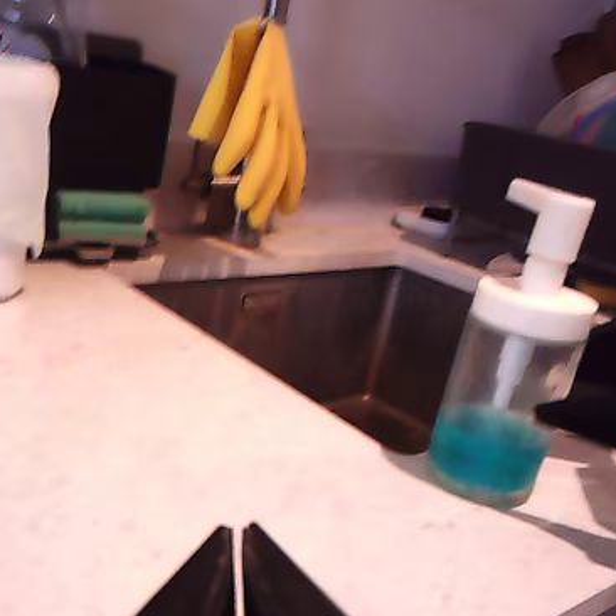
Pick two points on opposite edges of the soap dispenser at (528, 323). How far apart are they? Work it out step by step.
Physical span ≈ 16.8 cm
Edges: (472, 498), (571, 194)
Apparent span = √((571 − 472)² + (498 − 194)²) = 320 px
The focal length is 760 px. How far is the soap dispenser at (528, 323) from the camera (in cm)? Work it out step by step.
Distance = focal length × physical span / apparent span = 760 × 16.8 / 320 = 39.9 cm
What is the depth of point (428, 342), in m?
0.98
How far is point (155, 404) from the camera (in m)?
0.49
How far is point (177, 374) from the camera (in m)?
0.53
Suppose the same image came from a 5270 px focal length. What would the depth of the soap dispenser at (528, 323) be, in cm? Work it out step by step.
Distance = focal length × physical span / apparent span = 5270 × 16.8 / 320 = 276.7 cm
